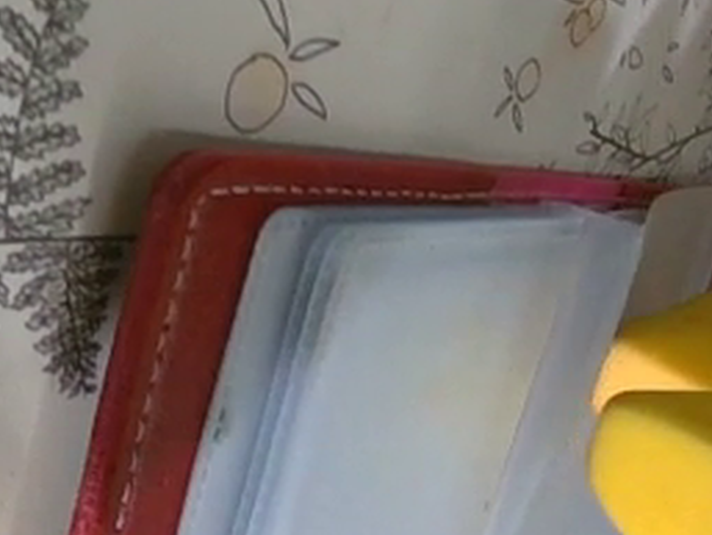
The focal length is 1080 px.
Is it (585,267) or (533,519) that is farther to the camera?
(533,519)

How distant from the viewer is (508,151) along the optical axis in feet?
0.483

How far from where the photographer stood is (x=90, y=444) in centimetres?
10.0

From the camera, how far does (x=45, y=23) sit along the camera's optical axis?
8.1 cm

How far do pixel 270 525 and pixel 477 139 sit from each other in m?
0.055

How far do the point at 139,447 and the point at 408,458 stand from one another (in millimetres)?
51

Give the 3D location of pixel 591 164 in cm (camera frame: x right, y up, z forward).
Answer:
(3.4, 1.5, 16.9)

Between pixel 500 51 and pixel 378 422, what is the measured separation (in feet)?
0.157

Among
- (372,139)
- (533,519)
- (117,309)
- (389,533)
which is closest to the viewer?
(117,309)

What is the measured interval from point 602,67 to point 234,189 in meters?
0.081

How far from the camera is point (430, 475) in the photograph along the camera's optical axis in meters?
0.150

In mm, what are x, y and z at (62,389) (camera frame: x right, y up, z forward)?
(-27, -11, 96)

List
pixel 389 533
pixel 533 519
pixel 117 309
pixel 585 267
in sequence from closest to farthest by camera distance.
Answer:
pixel 117 309 → pixel 389 533 → pixel 585 267 → pixel 533 519

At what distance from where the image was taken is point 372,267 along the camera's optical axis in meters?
0.118

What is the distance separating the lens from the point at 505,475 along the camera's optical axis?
17.1cm

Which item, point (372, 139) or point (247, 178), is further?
point (372, 139)

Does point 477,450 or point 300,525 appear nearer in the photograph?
point 300,525

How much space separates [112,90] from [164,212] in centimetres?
1.2

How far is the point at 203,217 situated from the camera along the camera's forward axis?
0.095 meters

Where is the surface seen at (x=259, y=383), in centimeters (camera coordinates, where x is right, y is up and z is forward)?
(-1.0, -1.2, 11.0)

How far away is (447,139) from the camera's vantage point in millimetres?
134

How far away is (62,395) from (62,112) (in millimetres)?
27

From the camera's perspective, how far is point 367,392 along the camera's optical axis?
5.02 inches
